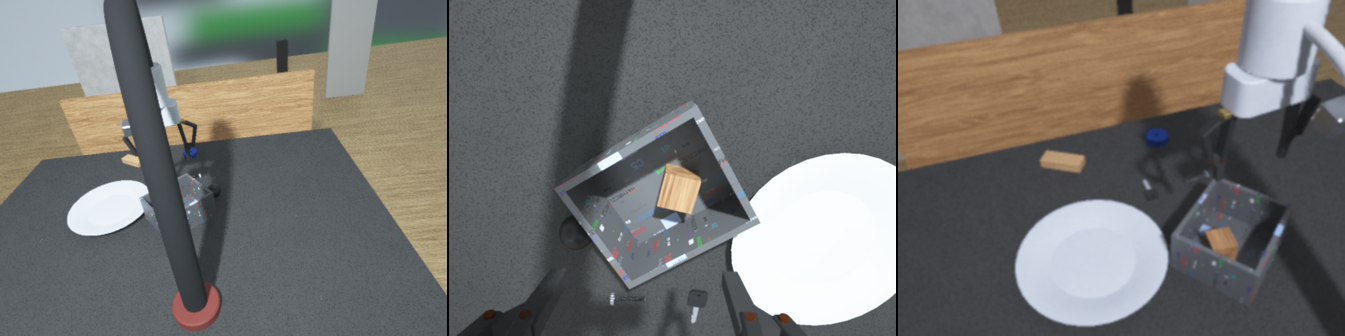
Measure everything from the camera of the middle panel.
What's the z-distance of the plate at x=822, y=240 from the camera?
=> About 34.0 centimeters.
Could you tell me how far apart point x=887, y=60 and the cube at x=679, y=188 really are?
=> About 25.0 centimeters.
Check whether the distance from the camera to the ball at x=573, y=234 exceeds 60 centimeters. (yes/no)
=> No.
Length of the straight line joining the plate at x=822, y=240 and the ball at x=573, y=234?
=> About 29.2 centimeters.
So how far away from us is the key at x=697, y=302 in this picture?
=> About 36.6 centimeters.
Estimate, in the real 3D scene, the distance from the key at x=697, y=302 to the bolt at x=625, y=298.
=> About 9.4 centimeters.
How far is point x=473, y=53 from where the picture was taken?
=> About 28.1 centimeters.
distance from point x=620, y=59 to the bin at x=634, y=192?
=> About 14.4 centimeters.
